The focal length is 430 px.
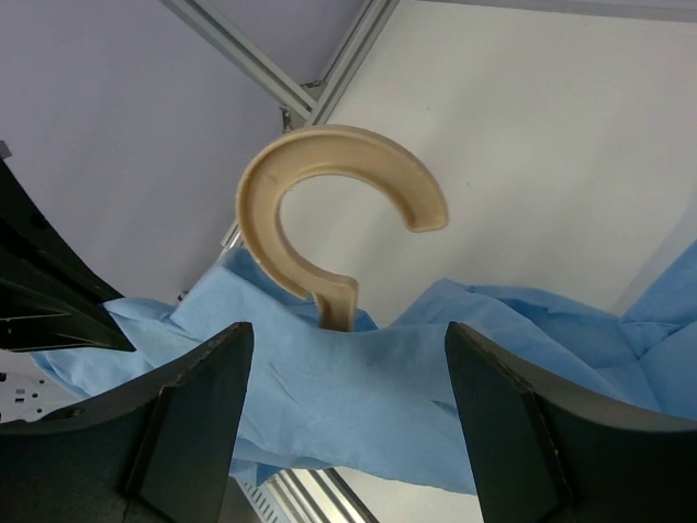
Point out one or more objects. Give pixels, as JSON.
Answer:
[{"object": "tan hanger", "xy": [314, 153]}]

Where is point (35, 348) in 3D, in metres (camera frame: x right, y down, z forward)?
(-0.175, 0.049, 0.238)

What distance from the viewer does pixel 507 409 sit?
0.282ft

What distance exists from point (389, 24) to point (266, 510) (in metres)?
0.852

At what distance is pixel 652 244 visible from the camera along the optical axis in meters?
0.451

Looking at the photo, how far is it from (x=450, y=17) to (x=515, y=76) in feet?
0.639

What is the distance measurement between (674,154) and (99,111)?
0.766 m

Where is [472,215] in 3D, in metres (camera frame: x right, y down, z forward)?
(0.169, -0.062, 0.583)

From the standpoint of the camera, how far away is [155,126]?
711mm

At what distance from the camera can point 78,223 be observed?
2.356 ft

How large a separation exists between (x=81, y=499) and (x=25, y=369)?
1.800 ft

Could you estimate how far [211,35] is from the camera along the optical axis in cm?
62.7

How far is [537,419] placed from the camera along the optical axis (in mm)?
69

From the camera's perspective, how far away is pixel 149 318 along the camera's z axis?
8.75 inches

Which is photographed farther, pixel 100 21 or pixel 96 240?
pixel 96 240

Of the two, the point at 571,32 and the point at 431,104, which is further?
the point at 431,104

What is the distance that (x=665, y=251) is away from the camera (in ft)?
1.450

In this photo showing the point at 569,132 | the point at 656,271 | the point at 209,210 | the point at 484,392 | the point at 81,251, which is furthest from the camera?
the point at 209,210
